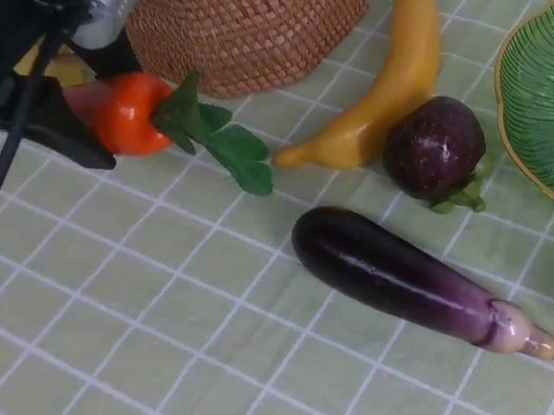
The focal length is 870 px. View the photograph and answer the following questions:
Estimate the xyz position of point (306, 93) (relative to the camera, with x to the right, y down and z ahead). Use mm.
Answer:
(21, -82, 624)

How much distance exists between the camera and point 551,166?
1.721ft

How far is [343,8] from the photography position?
0.63m

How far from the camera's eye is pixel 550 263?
0.49m

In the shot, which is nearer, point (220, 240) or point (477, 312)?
point (477, 312)

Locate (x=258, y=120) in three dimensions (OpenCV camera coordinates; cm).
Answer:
(-1.2, -6.0, 61.5)

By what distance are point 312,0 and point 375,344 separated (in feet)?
0.81

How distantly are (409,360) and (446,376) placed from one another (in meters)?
0.02

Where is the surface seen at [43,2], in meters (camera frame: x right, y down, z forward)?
(-0.093, -0.083, 0.372)

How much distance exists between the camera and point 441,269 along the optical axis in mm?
471

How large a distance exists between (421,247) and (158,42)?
9.30 inches

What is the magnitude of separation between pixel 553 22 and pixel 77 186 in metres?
0.34

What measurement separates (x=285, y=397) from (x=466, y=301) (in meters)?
0.11

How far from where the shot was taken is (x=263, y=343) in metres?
0.50

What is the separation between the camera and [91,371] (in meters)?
0.52

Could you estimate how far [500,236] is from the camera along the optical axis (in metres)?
0.51

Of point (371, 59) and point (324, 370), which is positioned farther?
point (371, 59)

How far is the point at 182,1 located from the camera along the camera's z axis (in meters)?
0.56

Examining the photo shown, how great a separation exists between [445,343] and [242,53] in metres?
0.25

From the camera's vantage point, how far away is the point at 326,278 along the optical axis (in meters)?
0.50

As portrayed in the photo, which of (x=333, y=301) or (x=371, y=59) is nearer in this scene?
(x=333, y=301)
